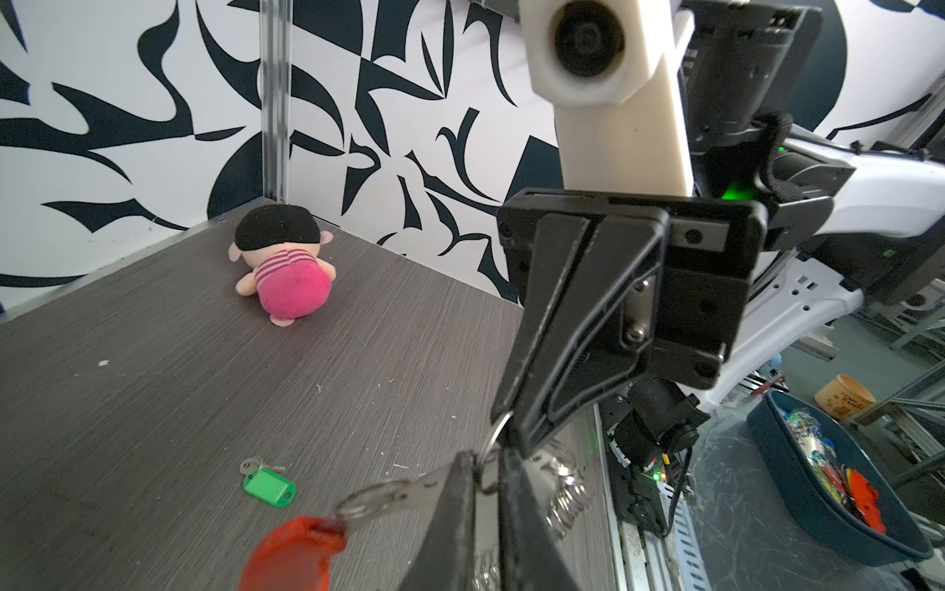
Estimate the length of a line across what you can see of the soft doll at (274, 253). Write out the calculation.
Real size ≈ 17.0 cm
Edges: (239, 223), (327, 298)
Size in the image = √((327 − 239)² + (298 − 223)²) = 116 px
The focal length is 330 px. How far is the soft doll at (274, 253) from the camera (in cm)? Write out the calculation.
Distance = focal length × real size / size in the image = 330 × 17.0 / 116 = 48.4 cm
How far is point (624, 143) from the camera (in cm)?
11.9
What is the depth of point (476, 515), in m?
0.072
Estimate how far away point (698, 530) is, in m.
0.451
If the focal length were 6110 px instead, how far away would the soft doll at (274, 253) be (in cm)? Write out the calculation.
Distance = focal length × real size / size in the image = 6110 × 17.0 / 116 = 895.4 cm
